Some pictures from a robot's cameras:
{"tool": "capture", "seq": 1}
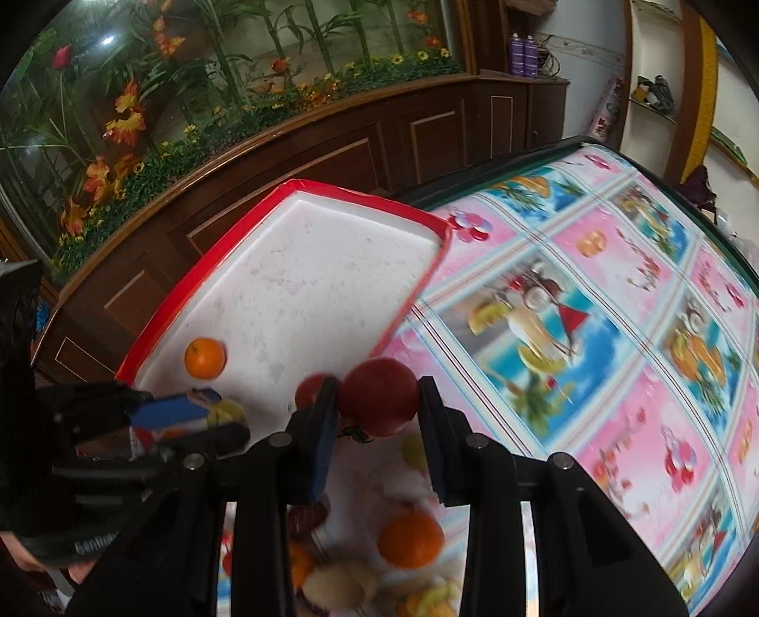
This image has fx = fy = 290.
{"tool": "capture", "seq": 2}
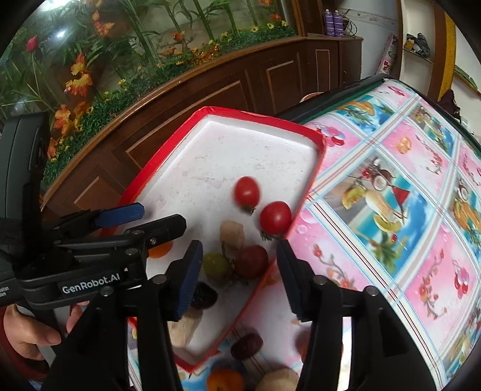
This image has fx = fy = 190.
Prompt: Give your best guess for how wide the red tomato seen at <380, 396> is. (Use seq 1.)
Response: The red tomato seen at <380, 396>: about 3 centimetres.

